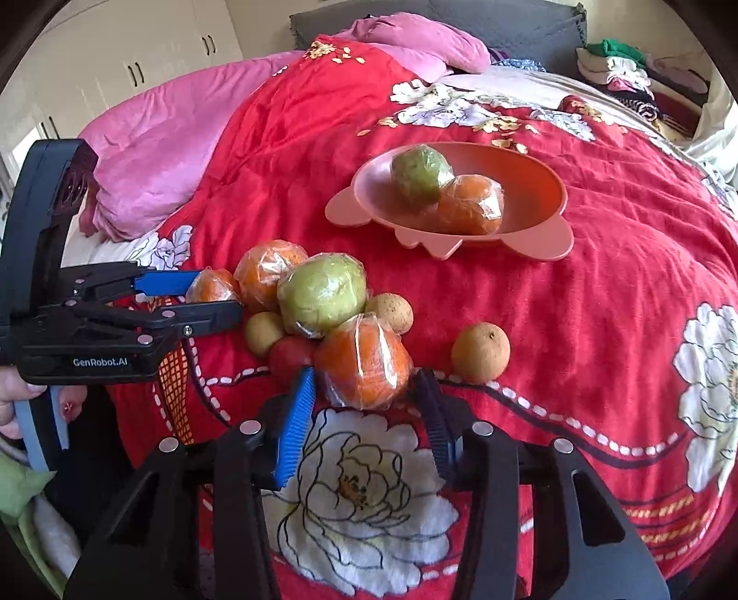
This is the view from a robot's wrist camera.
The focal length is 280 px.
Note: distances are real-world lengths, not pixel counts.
- Between pixel (253, 173) and pixel (316, 66), how far is it? Roughly is fine. Write numbers in words.
- Two hundred thirty-one millimetres
- Which one is farther, camera-wise: pixel (449, 356) or pixel (316, 66)?
- Pixel (316, 66)
- I need to know if pixel (253, 173) is closer than 200 millimetres to the camera. Return a boolean.
- False
- Which object lies further away from the lens, pixel (175, 261) or pixel (577, 357)?
- Pixel (175, 261)
- what depth is pixel (319, 168) at
Roughly is fine. Write numbers in words.
- Two hundred fifty-one millimetres
- What's the distance from my viewpoint to pixel (150, 165)? Roughly is fine. Write numbers in words.
- Two hundred seventy-five millimetres
- Give the 3D distance separating pixel (577, 357) and pixel (175, 261). Roughly is fine. Write numbers in words.
- Three hundred two millimetres
